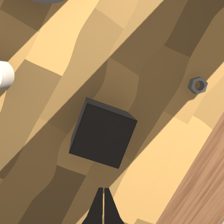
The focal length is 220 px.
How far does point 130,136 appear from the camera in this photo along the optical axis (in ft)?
0.644

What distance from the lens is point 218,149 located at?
26.3cm

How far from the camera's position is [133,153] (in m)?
0.250

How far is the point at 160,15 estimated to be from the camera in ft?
0.743

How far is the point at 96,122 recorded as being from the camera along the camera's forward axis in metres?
0.190

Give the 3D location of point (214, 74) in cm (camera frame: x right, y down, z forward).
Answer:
(10.9, -4.0, 24.5)

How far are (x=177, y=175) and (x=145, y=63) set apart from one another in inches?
5.17

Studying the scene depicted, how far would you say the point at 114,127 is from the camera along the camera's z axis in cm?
19.3

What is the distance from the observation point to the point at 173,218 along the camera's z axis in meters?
0.272

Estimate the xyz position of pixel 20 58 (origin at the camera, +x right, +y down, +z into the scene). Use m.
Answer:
(-0.090, -0.053, 0.216)

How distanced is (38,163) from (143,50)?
6.36 inches

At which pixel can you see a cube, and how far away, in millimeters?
(102, 133), 192 millimeters

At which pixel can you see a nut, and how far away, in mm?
(202, 87), 241 mm

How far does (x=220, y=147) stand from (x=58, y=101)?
0.190 metres

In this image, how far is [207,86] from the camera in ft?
0.810
